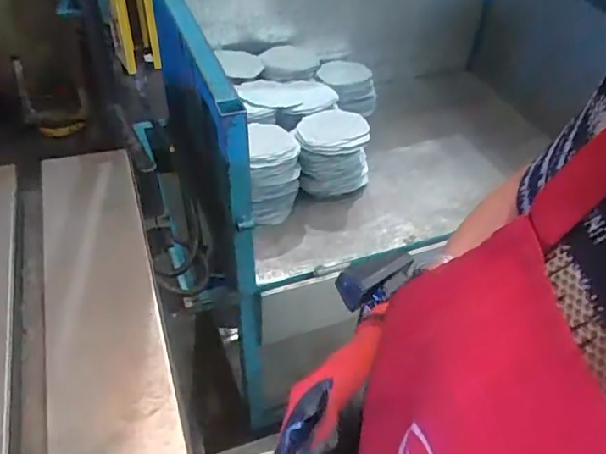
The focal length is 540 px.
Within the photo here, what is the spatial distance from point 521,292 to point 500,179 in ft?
3.773

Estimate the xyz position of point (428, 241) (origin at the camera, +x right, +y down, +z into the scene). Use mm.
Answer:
(263, 31, 1124)

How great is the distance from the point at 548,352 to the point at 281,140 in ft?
3.280

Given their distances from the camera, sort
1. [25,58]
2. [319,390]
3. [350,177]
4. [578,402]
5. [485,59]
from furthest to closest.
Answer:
[25,58], [485,59], [350,177], [319,390], [578,402]

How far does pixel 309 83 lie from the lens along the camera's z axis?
1266 millimetres

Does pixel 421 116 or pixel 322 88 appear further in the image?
pixel 421 116

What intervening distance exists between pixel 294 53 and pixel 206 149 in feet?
1.211

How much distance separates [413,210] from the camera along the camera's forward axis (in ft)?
3.891

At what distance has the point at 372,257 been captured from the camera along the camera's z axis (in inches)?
43.78

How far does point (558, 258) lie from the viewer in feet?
0.752

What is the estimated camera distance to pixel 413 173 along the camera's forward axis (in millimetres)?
1262

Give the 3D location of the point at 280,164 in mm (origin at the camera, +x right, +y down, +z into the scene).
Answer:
(-46, -126, 1099)

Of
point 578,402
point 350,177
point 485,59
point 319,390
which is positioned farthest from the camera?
point 485,59

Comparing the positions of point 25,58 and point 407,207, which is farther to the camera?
point 25,58

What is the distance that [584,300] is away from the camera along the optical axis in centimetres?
21.2

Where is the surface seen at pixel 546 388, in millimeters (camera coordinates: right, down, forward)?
(94, 62, 205)

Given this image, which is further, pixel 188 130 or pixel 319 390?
pixel 188 130

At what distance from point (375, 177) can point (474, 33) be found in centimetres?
60.1

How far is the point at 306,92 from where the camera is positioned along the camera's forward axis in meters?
1.225

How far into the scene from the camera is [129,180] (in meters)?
0.725

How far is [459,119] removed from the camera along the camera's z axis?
146.9 centimetres

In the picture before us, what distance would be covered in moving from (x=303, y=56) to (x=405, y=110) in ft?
1.069

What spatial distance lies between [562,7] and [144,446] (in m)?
1.425
